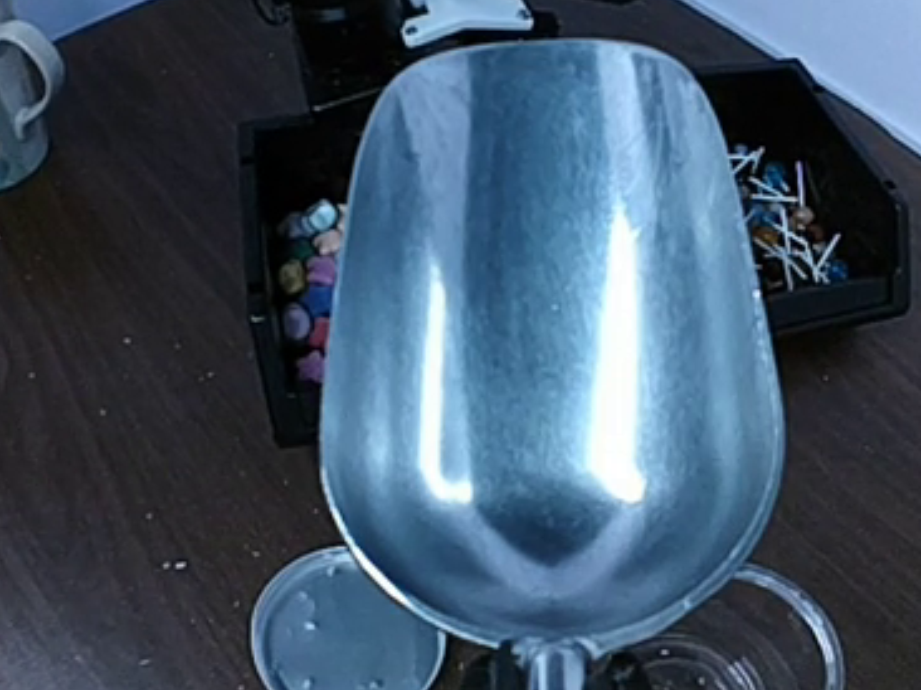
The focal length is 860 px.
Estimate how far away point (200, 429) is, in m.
0.415
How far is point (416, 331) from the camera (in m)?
0.120
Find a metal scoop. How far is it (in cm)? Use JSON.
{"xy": [549, 431], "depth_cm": 11.6}
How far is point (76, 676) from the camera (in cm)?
31.6
